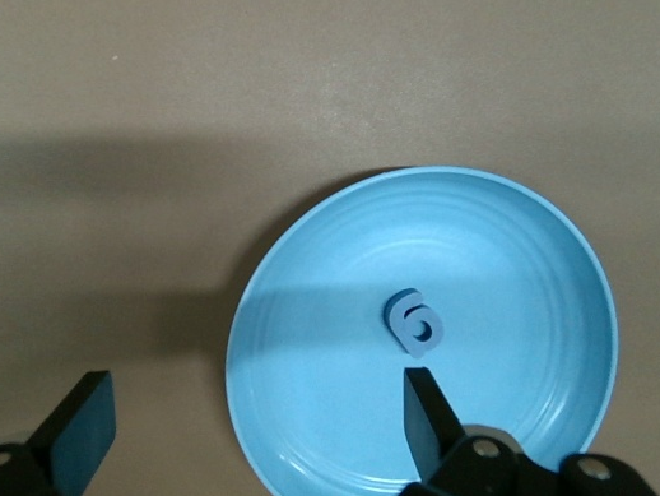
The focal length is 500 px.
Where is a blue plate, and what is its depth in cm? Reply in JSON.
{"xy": [523, 362], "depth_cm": 26.6}
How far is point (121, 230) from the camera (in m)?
0.24
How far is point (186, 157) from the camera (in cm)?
24.1
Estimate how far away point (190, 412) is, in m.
0.26
